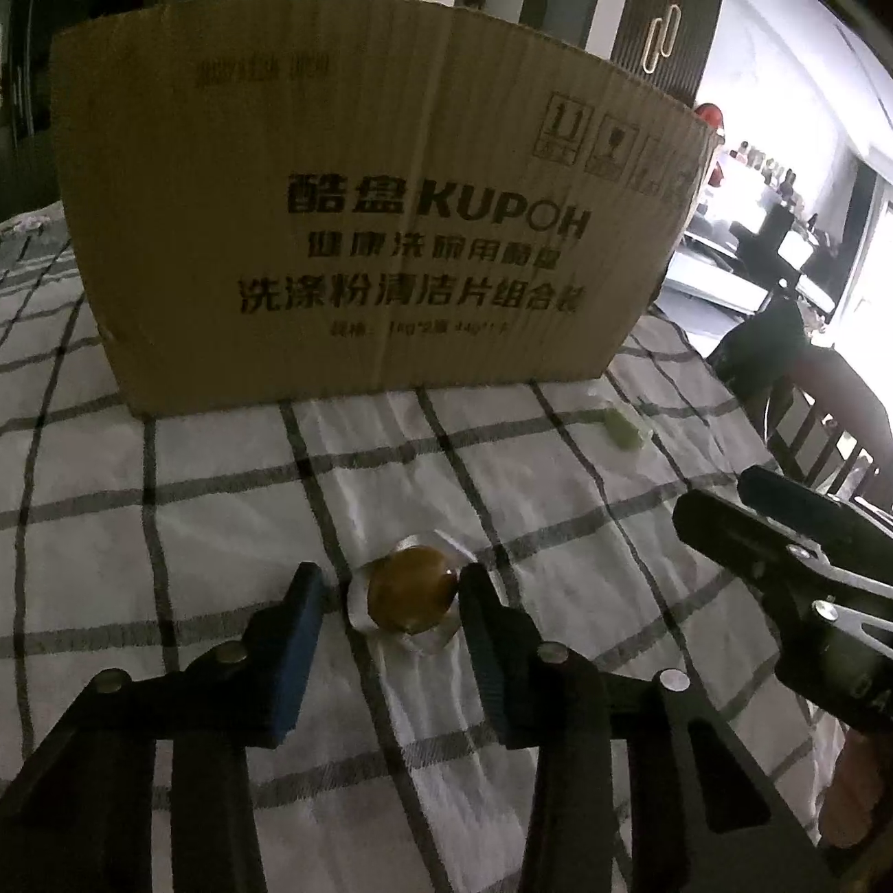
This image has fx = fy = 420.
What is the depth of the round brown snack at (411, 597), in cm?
12.9
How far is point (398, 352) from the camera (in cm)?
16.2
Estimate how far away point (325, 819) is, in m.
0.086
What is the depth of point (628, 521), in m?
0.161
